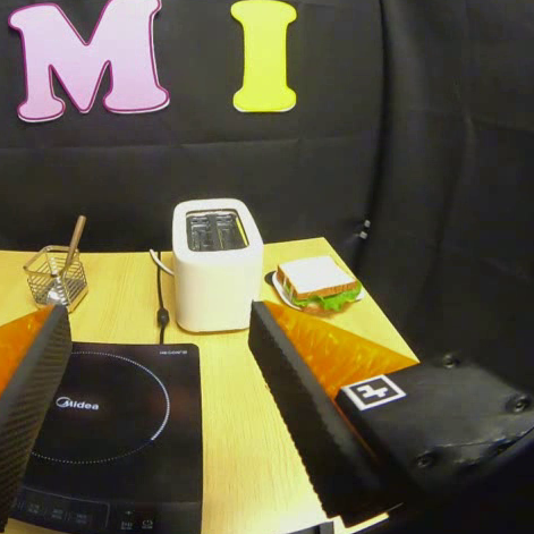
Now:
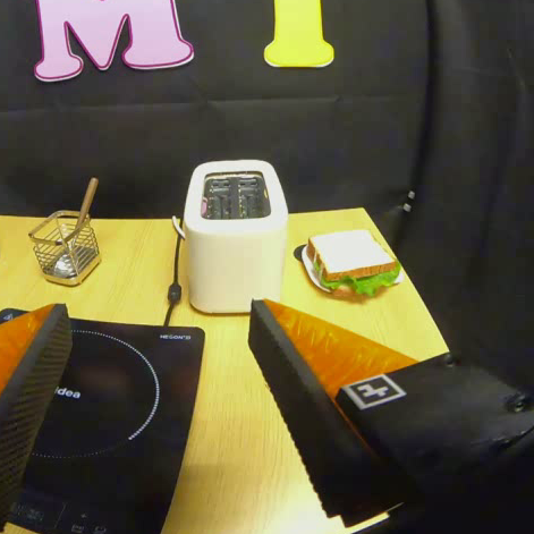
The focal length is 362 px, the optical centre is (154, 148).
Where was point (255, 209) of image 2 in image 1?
[232, 241]
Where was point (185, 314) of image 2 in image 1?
[174, 334]
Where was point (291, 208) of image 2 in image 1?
[265, 239]
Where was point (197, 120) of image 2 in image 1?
[170, 161]
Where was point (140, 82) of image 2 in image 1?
[118, 125]
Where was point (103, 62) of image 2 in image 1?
[84, 106]
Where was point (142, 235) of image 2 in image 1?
[123, 267]
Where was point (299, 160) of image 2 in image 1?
[264, 196]
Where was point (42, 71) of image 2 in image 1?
[25, 112]
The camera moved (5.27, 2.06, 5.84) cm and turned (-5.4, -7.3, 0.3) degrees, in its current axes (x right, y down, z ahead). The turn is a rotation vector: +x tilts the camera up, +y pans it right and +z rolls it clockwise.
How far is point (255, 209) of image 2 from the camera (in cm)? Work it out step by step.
In image 1: (232, 241)
Lens distortion: too large to triangulate
Depth by eye ~ 40.1 cm
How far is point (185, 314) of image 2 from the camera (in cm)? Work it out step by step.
In image 1: (174, 334)
Lens distortion: too large to triangulate
Depth by eye ~ 43.5 cm
